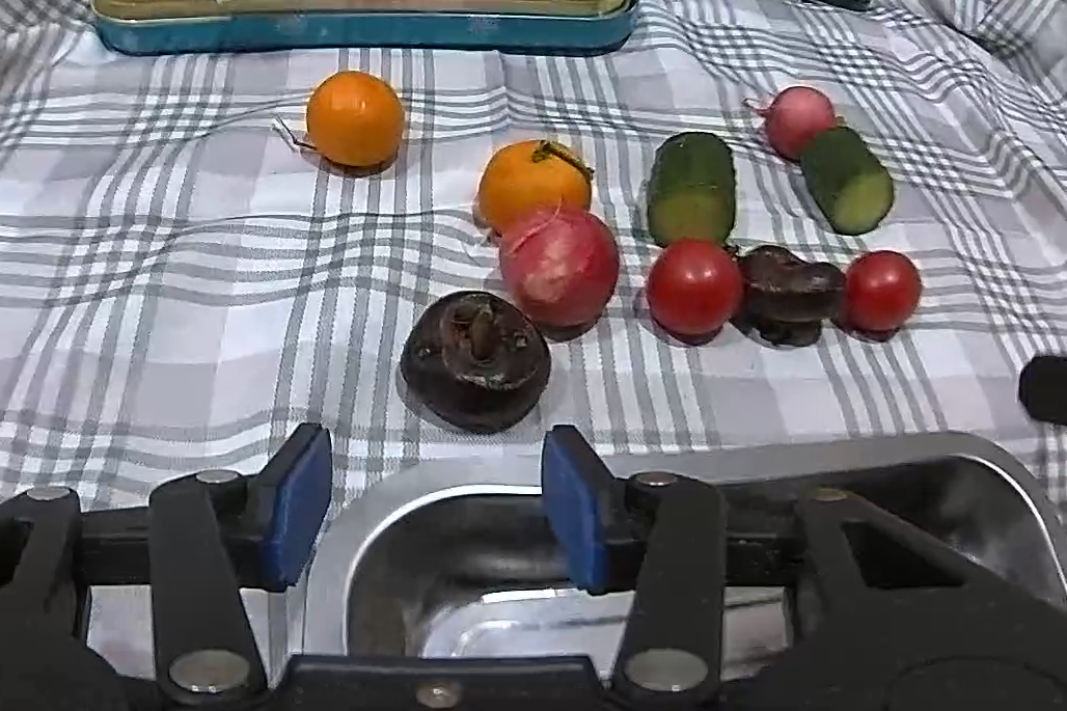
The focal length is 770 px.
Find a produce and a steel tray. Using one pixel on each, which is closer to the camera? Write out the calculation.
Produce: pixel (559, 266), depth ≈ 24.5 cm
Steel tray: pixel (995, 489), depth ≈ 21.4 cm
Depths: 21.4 < 24.5
Closer to the camera: steel tray
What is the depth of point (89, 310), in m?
0.255
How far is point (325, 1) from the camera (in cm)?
37.5
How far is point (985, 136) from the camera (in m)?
0.371
